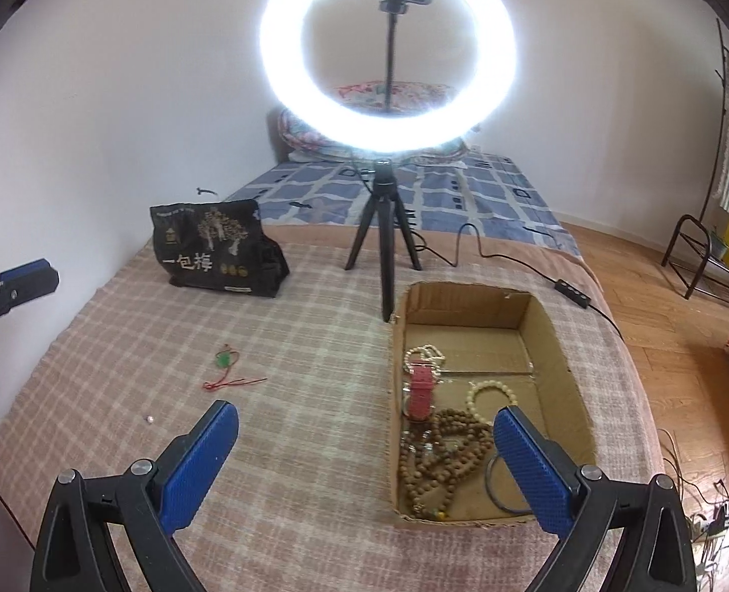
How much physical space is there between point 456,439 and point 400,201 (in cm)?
29.4

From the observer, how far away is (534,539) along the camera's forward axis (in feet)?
0.571

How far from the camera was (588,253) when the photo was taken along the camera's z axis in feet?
4.040

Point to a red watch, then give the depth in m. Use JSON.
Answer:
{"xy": [422, 385], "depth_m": 0.251}

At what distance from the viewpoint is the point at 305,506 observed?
0.218m

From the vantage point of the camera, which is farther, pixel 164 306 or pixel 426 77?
pixel 426 77

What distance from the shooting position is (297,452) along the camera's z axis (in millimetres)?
259

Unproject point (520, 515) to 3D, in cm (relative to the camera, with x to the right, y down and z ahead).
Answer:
(13.5, 18.7, 19.0)

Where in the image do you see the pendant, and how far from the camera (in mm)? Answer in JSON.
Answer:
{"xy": [227, 367], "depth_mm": 341}

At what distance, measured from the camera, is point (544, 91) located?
1110 millimetres

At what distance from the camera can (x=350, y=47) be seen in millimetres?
1177

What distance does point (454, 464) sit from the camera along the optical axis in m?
0.229

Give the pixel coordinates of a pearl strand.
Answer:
(424,354)

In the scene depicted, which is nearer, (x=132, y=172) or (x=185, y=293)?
(x=185, y=293)

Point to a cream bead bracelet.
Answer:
(491, 400)

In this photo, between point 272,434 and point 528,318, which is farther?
point 528,318

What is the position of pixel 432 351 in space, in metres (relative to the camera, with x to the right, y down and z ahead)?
(0.078, 0.063, 0.347)

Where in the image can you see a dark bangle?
(500, 492)

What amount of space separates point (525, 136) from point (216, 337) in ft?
5.401

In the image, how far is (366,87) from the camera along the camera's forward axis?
0.945 m

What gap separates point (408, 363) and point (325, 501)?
0.171 m

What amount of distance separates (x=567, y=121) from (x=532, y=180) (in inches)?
16.44

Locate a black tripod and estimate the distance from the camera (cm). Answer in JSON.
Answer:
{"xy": [387, 245], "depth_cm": 38.8}
